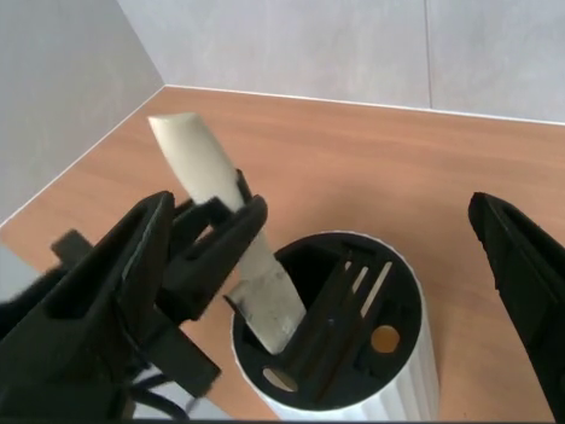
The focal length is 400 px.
Can you tell me whether the spot at x=487, y=86 or the spot at x=505, y=340 is closer to the camera?
A) the spot at x=505, y=340
B) the spot at x=487, y=86
A
Of the spot at x=75, y=186 and the spot at x=138, y=232, which is a longer way from the camera?
A) the spot at x=75, y=186
B) the spot at x=138, y=232
A
Can you tell me which is farther away, the spot at x=124, y=150 or the spot at x=257, y=370?
A) the spot at x=124, y=150
B) the spot at x=257, y=370
A
